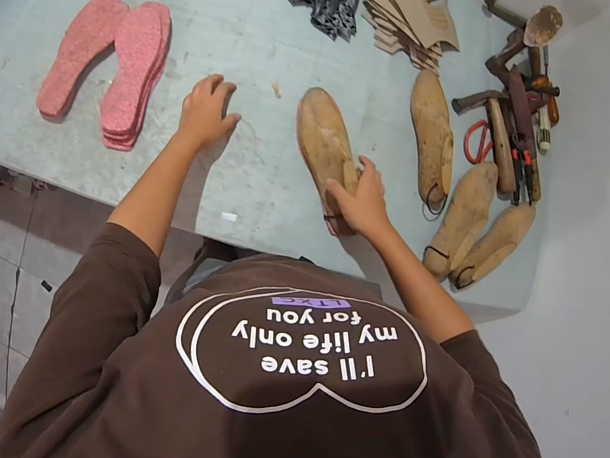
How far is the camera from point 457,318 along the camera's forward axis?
1.331 feet

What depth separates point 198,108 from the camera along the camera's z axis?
1.636 ft

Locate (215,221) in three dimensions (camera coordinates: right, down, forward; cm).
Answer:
(-14.1, -1.1, 54.8)

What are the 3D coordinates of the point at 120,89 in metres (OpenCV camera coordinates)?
(-0.297, -0.222, 0.485)

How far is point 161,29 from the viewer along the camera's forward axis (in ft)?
1.653

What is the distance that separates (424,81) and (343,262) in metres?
0.364

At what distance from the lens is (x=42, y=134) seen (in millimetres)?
488

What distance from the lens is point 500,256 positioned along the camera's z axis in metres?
0.573

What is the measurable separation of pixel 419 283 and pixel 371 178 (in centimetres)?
17.4

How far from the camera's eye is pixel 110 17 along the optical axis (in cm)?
48.6

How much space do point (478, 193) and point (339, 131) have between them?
11.16 inches

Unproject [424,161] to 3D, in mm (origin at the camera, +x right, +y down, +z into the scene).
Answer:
(210, -112, 587)

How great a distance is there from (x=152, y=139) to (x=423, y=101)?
476 mm

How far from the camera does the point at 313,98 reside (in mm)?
555

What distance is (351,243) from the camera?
1.908ft

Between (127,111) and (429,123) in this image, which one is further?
(429,123)

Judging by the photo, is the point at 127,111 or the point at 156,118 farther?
the point at 156,118

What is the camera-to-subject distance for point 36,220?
1.129 m

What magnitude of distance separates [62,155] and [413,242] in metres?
0.637

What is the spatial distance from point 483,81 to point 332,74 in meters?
0.349
